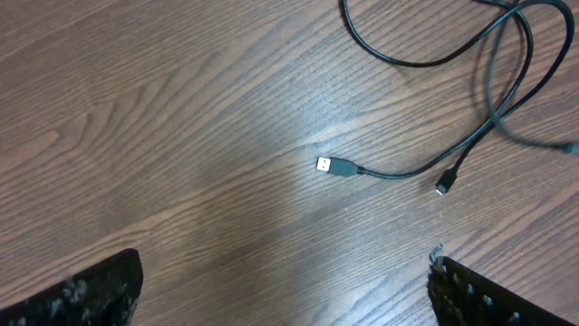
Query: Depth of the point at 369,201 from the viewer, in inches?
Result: around 11.9 in
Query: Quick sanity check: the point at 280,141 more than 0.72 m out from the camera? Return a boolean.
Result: false
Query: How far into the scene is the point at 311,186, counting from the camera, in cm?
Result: around 30.2 cm
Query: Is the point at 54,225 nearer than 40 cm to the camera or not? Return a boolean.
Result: true
